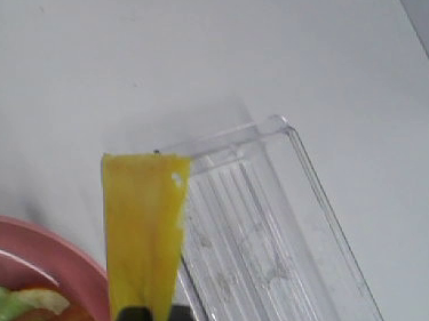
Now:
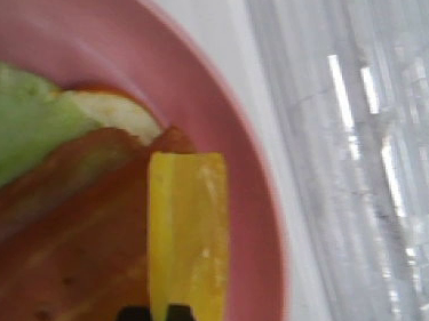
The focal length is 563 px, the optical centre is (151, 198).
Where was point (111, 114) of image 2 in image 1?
[40, 300]
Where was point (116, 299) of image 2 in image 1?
out of view
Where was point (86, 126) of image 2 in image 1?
[24, 309]
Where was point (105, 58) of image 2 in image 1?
[34, 268]
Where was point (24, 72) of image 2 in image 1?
out of view
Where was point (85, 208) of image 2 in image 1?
out of view
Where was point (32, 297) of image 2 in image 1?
out of view
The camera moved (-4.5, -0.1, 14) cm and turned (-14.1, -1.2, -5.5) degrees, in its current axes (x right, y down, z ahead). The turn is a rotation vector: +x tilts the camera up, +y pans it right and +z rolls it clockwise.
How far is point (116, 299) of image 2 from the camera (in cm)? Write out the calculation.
Same point in image 1: out of view, so can't triangulate
Estimated depth ≈ 16.3 cm
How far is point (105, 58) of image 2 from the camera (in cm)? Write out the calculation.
Same point in image 1: (34, 268)
Lens distortion: small
Without the rotation = (34, 268) rotated by (14.1, 1.2, 5.5) degrees = (47, 118)
Shift in y = 118 − 58 = 60 px
Pixels from centre = 118 − 198 = -80 px
Depth = (focal length × move down − pixels from centre × move ahead) / shift = (563 × (-0.1) − (-80) × 14) / 60 = (-56.3 − (-1120)) / 60 = 1063.7 / 60 = 17.7 cm
